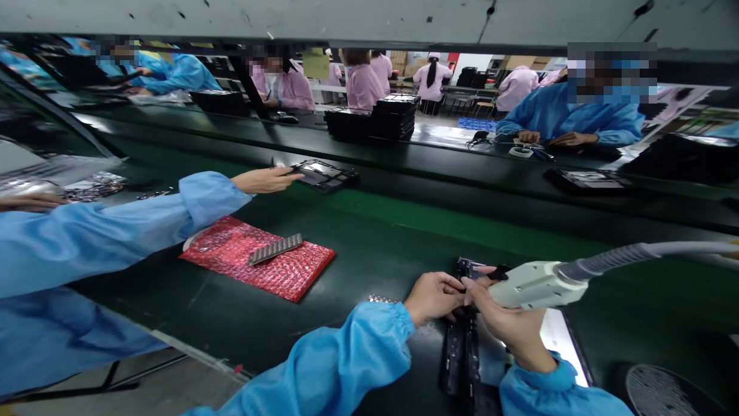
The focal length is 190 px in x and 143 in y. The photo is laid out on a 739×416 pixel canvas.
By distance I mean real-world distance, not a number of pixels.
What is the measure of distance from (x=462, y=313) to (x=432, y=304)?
0.086 meters

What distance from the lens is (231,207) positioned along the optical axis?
16.50 inches

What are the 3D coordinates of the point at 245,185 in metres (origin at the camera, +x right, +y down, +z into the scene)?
(-0.276, -0.070, 0.446)

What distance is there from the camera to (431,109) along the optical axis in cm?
340.8

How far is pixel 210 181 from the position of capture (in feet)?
1.270

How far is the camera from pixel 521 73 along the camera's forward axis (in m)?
2.215

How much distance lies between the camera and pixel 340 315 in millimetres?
338

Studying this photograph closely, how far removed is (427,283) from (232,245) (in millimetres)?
408

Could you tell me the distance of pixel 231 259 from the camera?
0.412 m

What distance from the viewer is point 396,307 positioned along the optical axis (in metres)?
0.265

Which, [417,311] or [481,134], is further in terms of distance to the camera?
[481,134]

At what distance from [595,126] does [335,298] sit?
1476 mm

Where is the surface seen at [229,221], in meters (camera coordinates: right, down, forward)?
(-0.298, 0.036, 0.431)

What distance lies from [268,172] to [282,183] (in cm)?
4.4

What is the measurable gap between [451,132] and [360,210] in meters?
0.892

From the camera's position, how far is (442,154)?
97.7cm

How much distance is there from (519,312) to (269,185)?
0.528 metres

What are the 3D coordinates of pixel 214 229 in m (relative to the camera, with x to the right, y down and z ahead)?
(-0.318, 0.059, 0.421)

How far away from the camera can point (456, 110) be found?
3398 mm

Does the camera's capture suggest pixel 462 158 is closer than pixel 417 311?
No
